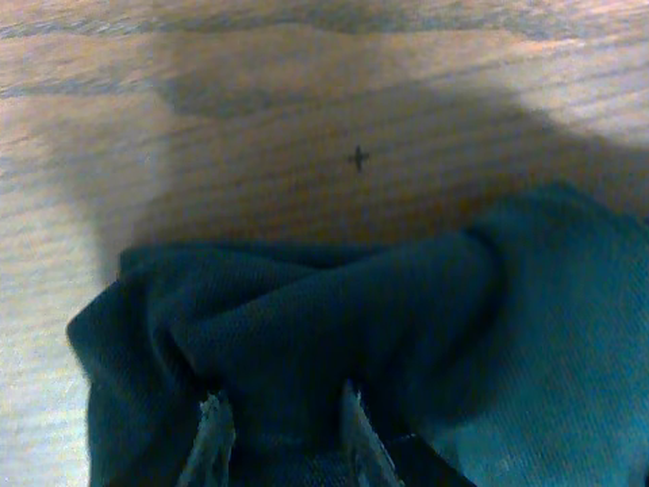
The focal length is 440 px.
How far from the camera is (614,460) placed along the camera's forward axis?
10.9 cm

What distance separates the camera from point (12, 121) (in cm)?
11.1

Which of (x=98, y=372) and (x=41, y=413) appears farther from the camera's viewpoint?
(x=41, y=413)

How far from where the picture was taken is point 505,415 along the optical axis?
0.104m

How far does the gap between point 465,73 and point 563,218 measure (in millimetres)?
44

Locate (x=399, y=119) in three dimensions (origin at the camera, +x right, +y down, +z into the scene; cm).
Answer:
(2.0, -3.3, 11.9)

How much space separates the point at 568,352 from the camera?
106mm

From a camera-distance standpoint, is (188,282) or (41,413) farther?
(41,413)

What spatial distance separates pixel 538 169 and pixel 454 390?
0.210 ft

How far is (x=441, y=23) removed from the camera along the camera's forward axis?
0.114 metres

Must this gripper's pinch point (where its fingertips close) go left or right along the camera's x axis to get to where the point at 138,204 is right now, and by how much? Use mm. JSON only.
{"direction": "left", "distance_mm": 43}

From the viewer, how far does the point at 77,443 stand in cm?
13.3

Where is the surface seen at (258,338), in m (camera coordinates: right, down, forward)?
(-0.015, 0.022, 0.098)

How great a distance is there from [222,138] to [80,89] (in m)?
0.040

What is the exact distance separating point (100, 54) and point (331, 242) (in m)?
0.079

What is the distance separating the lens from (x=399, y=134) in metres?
0.120

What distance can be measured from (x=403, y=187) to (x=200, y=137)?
0.057 m

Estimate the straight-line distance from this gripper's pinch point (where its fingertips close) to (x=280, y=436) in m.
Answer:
0.012

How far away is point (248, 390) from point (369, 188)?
61mm

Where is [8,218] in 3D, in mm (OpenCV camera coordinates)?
(-90, -7, 117)

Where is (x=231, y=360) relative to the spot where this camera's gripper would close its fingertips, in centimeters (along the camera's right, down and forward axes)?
(-1.2, -0.8, 0.2)

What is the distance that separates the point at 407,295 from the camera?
0.346 feet

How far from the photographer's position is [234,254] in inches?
4.44

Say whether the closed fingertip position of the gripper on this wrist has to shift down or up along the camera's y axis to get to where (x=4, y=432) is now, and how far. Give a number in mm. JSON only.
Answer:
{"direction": "down", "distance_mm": 27}
